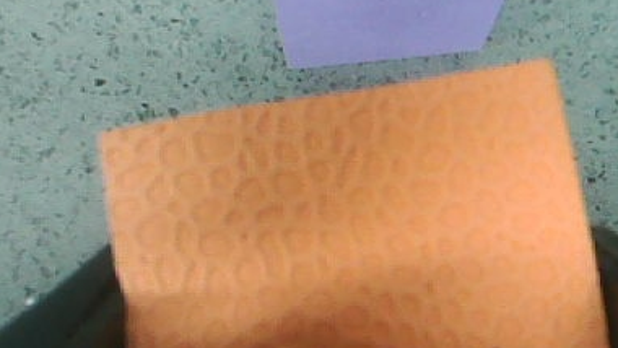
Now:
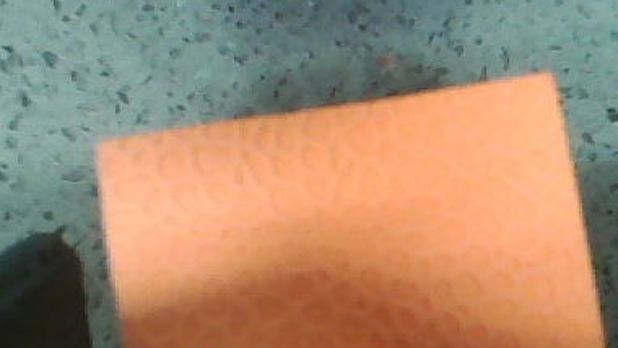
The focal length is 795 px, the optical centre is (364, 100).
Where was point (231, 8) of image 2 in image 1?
[300, 80]
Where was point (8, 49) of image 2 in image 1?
[145, 105]
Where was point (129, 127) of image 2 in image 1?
hidden
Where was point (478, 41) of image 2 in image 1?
hidden
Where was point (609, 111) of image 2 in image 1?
hidden
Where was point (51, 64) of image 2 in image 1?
[174, 117]
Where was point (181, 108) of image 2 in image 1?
hidden
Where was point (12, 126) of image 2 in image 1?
hidden
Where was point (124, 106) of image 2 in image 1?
hidden
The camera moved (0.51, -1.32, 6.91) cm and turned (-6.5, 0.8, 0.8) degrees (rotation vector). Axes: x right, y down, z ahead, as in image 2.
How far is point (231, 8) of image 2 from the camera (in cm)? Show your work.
In image 1: (300, 80)
Lens distortion: small
With the camera's turn undone = (300, 80) rotated by (6.5, -0.8, -0.8) degrees = (287, -10)
Shift in x = 287 - 231 = 56 px
Pixels from centre = 287 - 364 = -77 px
Depth = (focal length × move right - pixels from centre × move ahead) / shift = (795 × 0.51 - (-77) × 6.91) / 56 = (405.45 - (-532.07)) / 56 = 937.52 / 56 = 16.7 cm
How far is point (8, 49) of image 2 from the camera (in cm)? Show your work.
In image 1: (145, 105)
Lens distortion: small
With the camera's turn undone = (145, 105) rotated by (6.5, -0.8, -0.8) degrees = (131, 18)
Shift in x = 131 - 8 = 123 px
Pixels from centre = 131 - 364 = -233 px
Depth = (focal length × move right - pixels from centre × move ahead) / shift = (795 × 0.51 - (-233) × 6.91) / 123 = (405.45 - (-1610.03)) / 123 = 2015.48 / 123 = 16.4 cm
